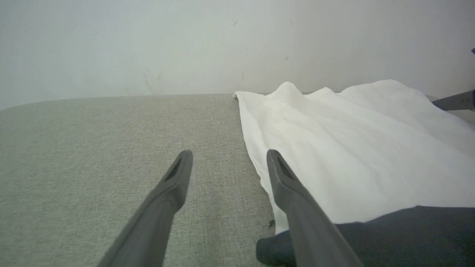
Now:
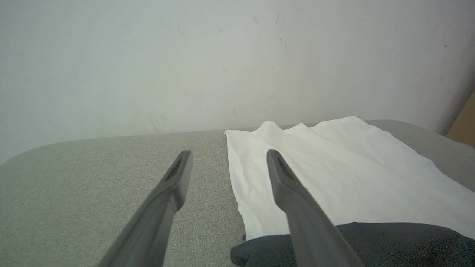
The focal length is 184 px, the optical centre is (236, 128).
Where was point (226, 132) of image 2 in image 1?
[236, 92]
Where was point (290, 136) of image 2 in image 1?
[314, 102]
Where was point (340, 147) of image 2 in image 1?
[379, 114]
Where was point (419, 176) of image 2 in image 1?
out of view
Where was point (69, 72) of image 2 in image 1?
[47, 18]
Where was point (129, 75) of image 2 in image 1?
[119, 24]
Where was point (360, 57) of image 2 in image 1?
[392, 17]
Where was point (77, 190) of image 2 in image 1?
[47, 154]
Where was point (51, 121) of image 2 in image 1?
[32, 79]
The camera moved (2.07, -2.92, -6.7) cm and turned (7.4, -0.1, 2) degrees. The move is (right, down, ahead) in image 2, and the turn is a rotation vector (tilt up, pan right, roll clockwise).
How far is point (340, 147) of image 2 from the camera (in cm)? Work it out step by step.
In image 1: (379, 114)
Lens distortion: small
Corrected for the turn = (379, 114) rotated by (-7.4, 0.1, -2) degrees = (379, 133)
Parallax in x = 379 - 340 = 39 px
Pixels from centre = 379 - 236 = 143 px
Depth = (focal length * move right - pixels from centre * move ahead) / parallax = (184 * 2.07 - 143 * (-6.7)) / 39 = (380.88 - (-958.1)) / 39 = 1338.98 / 39 = 34.3 cm
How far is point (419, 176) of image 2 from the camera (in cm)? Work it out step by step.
In image 1: out of view, so can't triangulate
Depth by eye ≈ 27.1 cm
